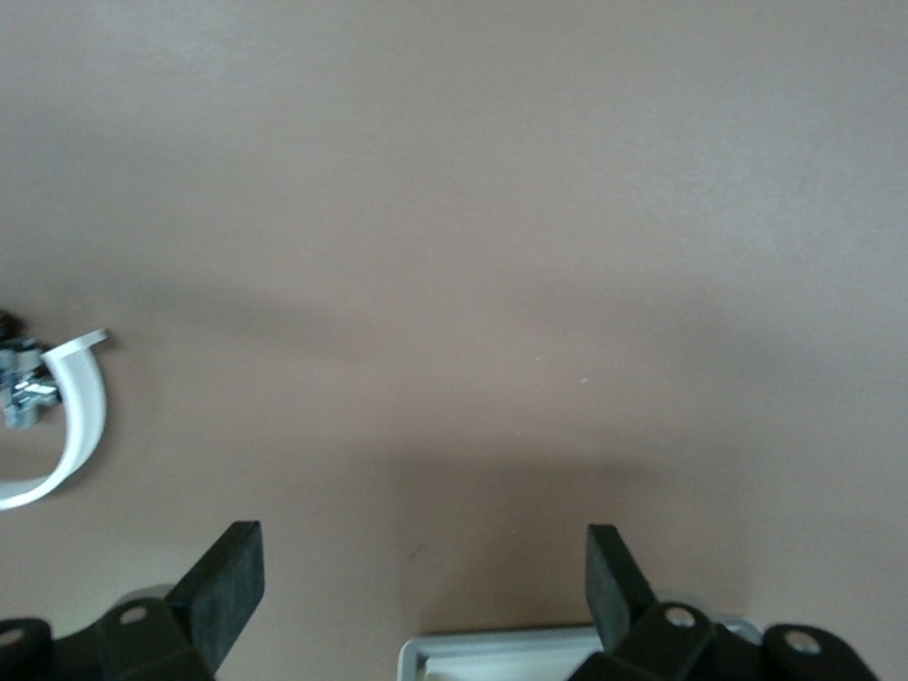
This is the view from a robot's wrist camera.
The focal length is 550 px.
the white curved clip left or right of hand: Left.
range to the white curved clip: 35.1 centimeters.
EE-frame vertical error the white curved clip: 3.5 centimeters up.
